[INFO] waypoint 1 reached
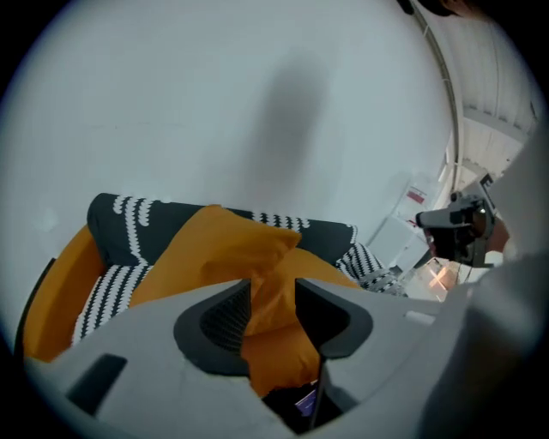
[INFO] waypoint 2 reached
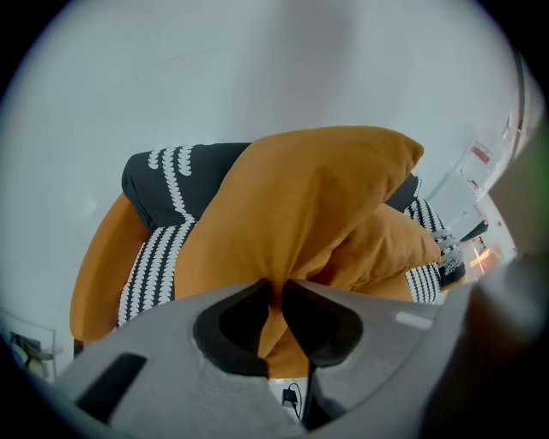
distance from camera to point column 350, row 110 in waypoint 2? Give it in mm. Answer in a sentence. The picture puts point column 350, row 110 in waypoint 2 at a depth of 336 millimeters.
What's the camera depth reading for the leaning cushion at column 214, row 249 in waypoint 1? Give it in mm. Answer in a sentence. From the look of it, the leaning cushion at column 214, row 249 in waypoint 1 is 209 millimeters from the camera.
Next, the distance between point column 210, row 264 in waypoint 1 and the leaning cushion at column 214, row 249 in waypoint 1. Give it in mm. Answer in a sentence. Measured point to point, point column 210, row 264 in waypoint 1 and the leaning cushion at column 214, row 249 in waypoint 1 are 26 millimeters apart.
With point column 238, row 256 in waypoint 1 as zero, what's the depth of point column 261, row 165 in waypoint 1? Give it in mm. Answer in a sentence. The depth gap between point column 238, row 256 in waypoint 1 and the farther point column 261, row 165 in waypoint 1 is 288 millimeters.
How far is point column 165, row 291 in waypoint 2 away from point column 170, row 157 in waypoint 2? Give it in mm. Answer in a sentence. The real-world distance between point column 165, row 291 in waypoint 2 and point column 170, row 157 in waypoint 2 is approximately 456 millimeters.
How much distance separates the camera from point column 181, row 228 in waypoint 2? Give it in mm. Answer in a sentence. The camera is separated from point column 181, row 228 in waypoint 2 by 499 millimeters.
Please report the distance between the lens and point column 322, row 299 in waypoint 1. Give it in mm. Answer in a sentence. Point column 322, row 299 in waypoint 1 lies at roughly 72 millimeters from the camera.
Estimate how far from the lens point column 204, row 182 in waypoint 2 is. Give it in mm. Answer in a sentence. Looking through the camera, point column 204, row 182 in waypoint 2 is about 417 millimeters away.
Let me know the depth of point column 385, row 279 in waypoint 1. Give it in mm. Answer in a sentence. The z-distance from the camera to point column 385, row 279 in waypoint 1 is 619 millimeters.
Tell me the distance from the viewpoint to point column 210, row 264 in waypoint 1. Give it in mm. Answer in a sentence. The estimated depth of point column 210, row 264 in waypoint 1 from the camera is 193 millimeters.
